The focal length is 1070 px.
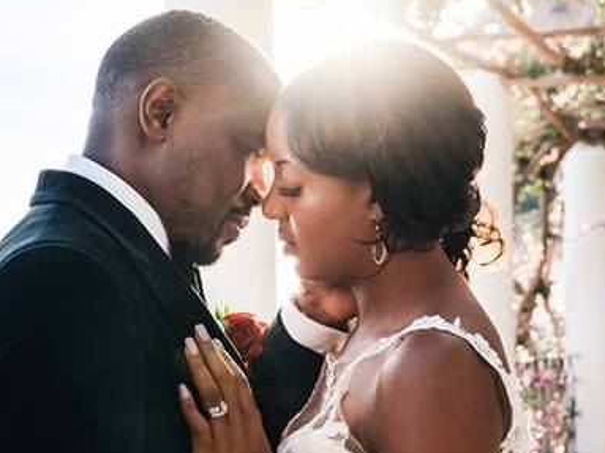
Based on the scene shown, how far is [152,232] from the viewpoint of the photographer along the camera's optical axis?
2.01 m

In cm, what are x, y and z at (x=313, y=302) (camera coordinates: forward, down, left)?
(245, 17, -3)

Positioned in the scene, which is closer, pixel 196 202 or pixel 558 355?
pixel 196 202

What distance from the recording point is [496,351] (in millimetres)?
1869

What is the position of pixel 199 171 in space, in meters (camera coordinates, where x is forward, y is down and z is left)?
(2.09, -0.11, 0.20)

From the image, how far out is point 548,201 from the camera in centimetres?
1122

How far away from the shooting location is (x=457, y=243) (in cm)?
231

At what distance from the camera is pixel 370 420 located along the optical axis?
1851 millimetres

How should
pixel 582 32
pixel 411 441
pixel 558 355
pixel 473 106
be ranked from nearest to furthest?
pixel 411 441
pixel 473 106
pixel 582 32
pixel 558 355

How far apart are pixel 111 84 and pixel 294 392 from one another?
81cm

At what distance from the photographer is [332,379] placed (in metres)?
2.09

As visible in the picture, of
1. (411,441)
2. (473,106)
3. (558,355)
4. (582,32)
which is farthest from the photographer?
(558,355)

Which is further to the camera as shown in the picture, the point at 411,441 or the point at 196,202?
the point at 196,202

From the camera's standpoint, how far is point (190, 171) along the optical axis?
6.84ft

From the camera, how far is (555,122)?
10.2 m

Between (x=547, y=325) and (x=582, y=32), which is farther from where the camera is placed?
(x=547, y=325)

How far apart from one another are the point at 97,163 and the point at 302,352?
0.71m

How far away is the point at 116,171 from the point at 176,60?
9.7 inches

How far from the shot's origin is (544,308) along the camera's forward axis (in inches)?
463

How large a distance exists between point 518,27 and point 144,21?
507 centimetres

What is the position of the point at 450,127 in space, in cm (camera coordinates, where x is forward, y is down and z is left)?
(190, -18, -27)

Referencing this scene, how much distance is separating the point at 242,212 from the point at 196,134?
0.21m

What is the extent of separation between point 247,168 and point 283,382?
21.9 inches
